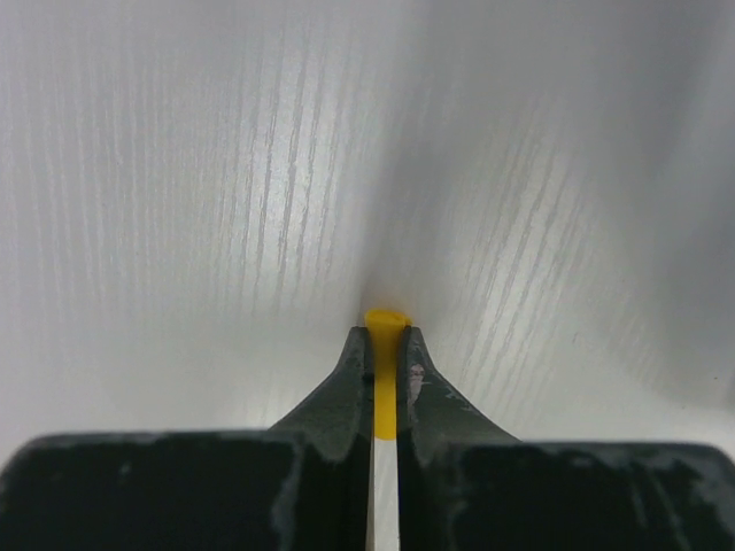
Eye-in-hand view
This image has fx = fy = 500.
> The small yellow cap at (387, 318) — depth?
1. 0.262 metres
2. 0.468 metres
3. 0.083 metres
4. 0.147 metres
4
> How much distance lies between the small yellow cap at (387, 318) and the spot at pixel (663, 250), point to point?
1. 0.057 metres
2. 0.081 metres
3. 0.116 metres
4. 0.040 metres
2
> Let me know the depth of the spot at pixel (663, 250).
1. 0.136 metres
2. 0.053 metres
3. 0.085 metres
1
> What distance is the spot at pixel (201, 273) from the camera at?
1. 0.149 metres
2. 0.280 metres
1
> Distance of the spot at pixel (64, 336) from the lens?
1. 0.333 metres
2. 0.231 metres
3. 0.112 metres
4. 0.161 metres
4
